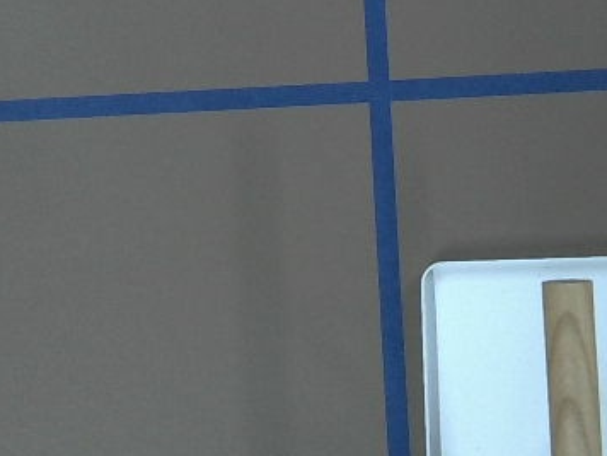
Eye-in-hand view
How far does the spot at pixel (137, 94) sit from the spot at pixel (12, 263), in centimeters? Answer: roughly 9.7 centimeters
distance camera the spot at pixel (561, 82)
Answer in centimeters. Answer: That's 35.9 centimeters.
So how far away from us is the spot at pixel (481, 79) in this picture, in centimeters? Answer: 36.2 centimeters, roughly.
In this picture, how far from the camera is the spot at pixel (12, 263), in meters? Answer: That's 0.381 meters.
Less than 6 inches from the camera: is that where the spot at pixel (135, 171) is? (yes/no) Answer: no
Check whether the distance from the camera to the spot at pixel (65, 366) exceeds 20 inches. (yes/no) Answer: no
